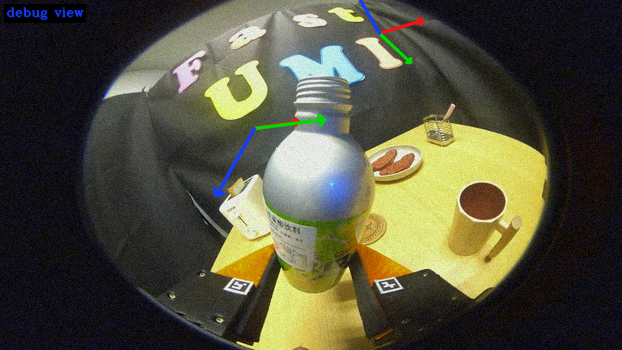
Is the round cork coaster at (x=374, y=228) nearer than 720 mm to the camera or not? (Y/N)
Y
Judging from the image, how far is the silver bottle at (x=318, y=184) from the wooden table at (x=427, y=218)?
304 mm
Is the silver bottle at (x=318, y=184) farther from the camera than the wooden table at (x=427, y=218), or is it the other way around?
The wooden table
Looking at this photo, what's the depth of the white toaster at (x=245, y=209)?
397 mm
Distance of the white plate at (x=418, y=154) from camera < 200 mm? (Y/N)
N
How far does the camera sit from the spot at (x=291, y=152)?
74 mm
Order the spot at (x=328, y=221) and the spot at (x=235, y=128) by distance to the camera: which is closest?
The spot at (x=328, y=221)
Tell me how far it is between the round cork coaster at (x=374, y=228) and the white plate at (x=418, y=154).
328 mm
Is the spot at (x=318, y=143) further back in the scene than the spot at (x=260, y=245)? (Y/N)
N
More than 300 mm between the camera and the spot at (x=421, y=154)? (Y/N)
Y
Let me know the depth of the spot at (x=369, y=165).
82 mm
